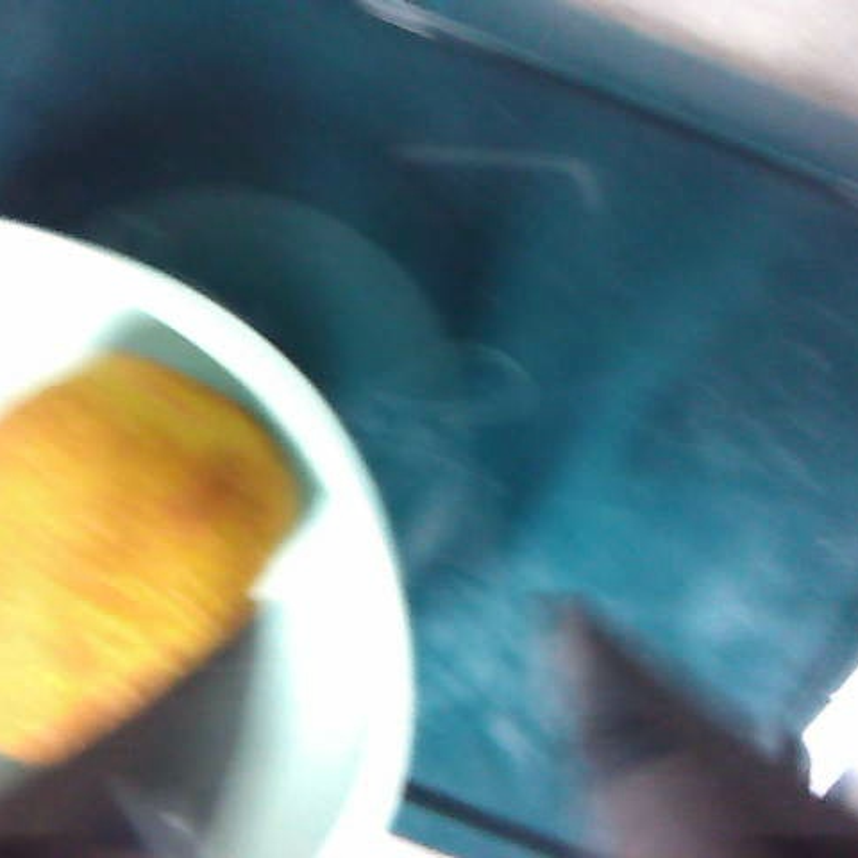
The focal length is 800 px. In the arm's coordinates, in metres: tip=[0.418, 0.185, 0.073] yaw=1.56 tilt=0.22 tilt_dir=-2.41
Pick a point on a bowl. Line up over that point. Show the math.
Bowl: at (283, 787)
Where the gripper would land: (417, 620)
Gap right in the picture ≈ -0.021 m
Gap up in the picture ≈ -0.028 m
Picture right, in the arm's axes = (cos(yaw), sin(yaw)) = (cos(1.56), sin(1.56)) = (0.011, 1.000)
Picture up, in the arm's axes = (-sin(yaw), cos(yaw)) = (-1.000, 0.011)
Move = gap right × picture right + gap up × picture up = -0.021 × (0.011, 1.000) + (-0.028) × (-1.000, 0.011) = (0.028, -0.021) m
Goal = tip + move = (0.418, 0.185) + (0.028, -0.021) = (0.446, 0.164) m
Distance to move = √(0.028² + (-0.021)²) = 0.035 m
Lined up already (within 0.02 m)? 0.035 ≥ 0.02, so no
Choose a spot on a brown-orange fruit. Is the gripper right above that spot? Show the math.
Brown-orange fruit: at (61, 571)
Where the gripper would land: (417, 620)
Gap right in the picture ≈ -0.045 m
Gap up in the picture ≈ 0.013 m
Picture right, in the arm's axes = (cos(yaw), sin(yaw)) = (cos(1.56), sin(1.56)) = (0.011, 1.000)
Picture up, in the arm's axes = (-sin(yaw), cos(yaw)) = (-1.000, 0.011)
Move = gap right × picture right + gap up × picture up = -0.045 × (0.011, 1.000) + 0.013 × (-1.000, 0.011) = (-0.013, -0.045) m
Goal = tip + move = (0.418, 0.185) + (-0.013, -0.045) = (0.405, 0.140) m
Distance to move = √((-0.013)² + (-0.045)²) = 0.047 m
Lined up (within 0.02 m)? 0.047 ≥ 0.02, so no
